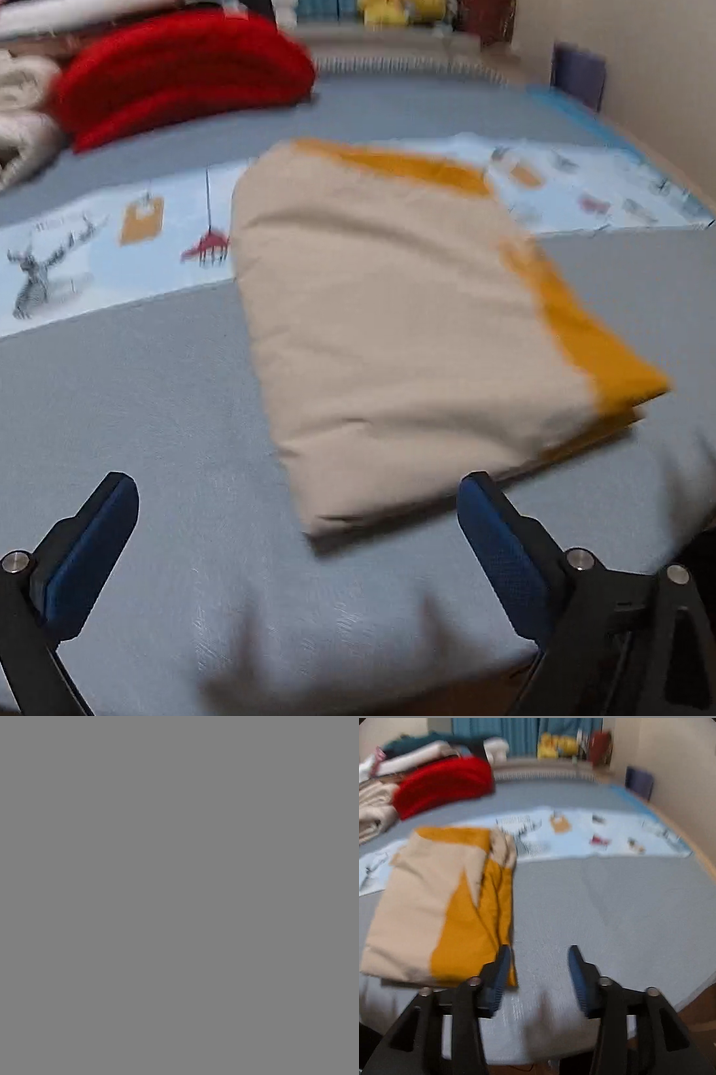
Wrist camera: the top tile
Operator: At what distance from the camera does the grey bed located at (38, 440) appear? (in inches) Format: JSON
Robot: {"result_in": 10}
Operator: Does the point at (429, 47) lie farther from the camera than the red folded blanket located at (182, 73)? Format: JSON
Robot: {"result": true}
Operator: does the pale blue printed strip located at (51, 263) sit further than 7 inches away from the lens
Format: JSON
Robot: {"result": true}
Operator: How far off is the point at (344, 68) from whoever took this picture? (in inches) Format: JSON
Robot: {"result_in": 44}
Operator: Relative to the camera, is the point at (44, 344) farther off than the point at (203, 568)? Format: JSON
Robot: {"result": true}
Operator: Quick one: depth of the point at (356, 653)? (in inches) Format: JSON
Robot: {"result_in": 7}
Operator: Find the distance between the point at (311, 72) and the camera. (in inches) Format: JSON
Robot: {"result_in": 29}
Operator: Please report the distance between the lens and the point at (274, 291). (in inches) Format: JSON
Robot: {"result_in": 11}
